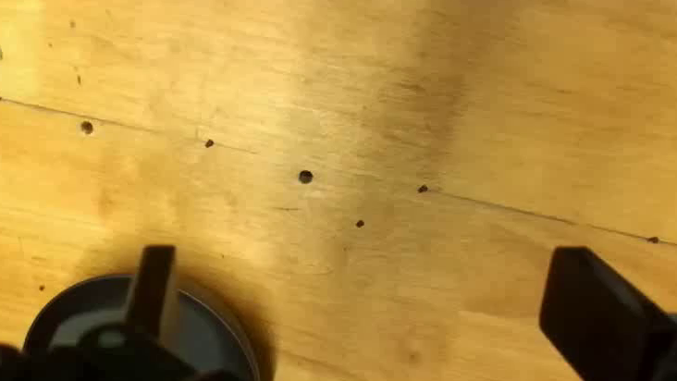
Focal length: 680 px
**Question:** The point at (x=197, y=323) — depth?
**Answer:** 495 mm or so.

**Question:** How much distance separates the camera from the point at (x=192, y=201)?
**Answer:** 488 mm.

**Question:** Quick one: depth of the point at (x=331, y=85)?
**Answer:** 466 mm.

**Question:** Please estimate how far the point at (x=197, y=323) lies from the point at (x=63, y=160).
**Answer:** Looks like 159 mm.

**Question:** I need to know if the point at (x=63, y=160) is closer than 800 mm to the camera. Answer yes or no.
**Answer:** yes

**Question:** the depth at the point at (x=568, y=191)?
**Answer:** Close to 465 mm.

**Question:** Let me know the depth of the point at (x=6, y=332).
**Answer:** About 521 mm.

